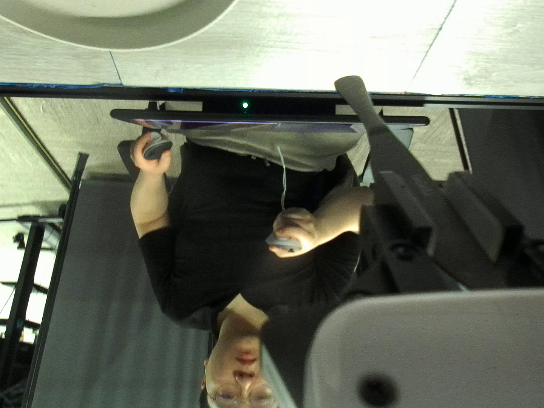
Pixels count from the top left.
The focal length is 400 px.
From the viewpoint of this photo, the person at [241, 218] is 101.3 cm away.
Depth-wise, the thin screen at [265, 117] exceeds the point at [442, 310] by 37.8 cm.
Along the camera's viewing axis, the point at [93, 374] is 200.9 cm out.
